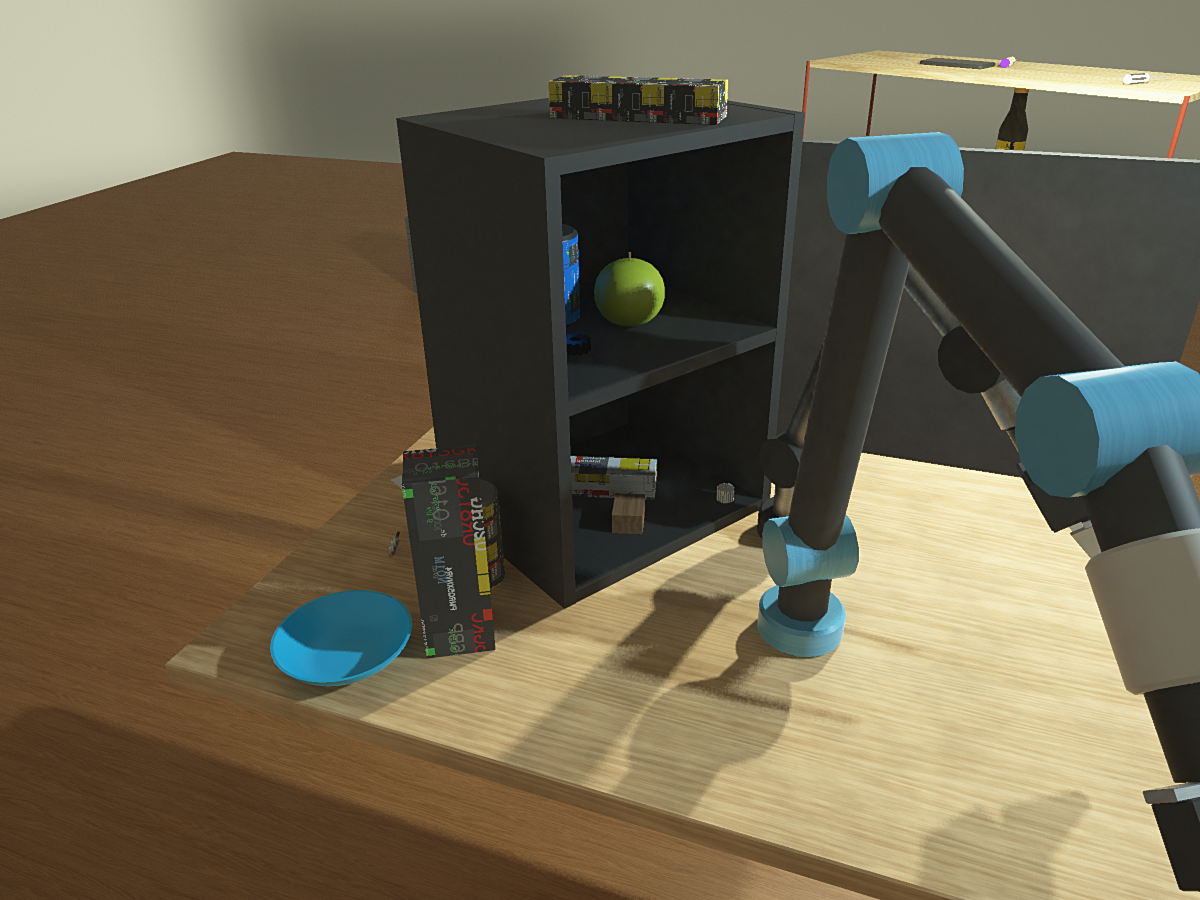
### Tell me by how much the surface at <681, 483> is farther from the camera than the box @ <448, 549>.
33.1 centimeters

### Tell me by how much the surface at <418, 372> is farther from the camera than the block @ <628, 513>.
211.5 centimeters

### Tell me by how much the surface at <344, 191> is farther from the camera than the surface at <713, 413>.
439.2 centimeters

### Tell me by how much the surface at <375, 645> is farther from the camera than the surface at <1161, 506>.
49.9 centimeters

